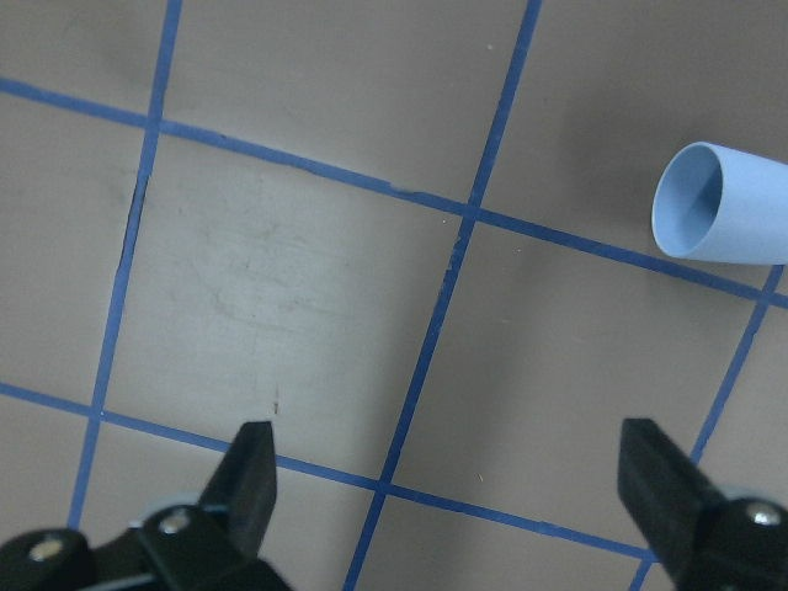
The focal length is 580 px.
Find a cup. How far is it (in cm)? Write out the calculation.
Location: (712, 185)
Edge pixels: (718, 261), (725, 147)
Size in pixels = √((725 - 718)² + (261 - 147)²) = 114 px
Physical size ≈ 7.4 cm
Distance = focal length · physical size / size in pixels = 580 · 7.4 / 114 = 37.6 cm
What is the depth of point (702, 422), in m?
0.467
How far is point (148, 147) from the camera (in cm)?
41.6
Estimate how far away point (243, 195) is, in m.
0.424
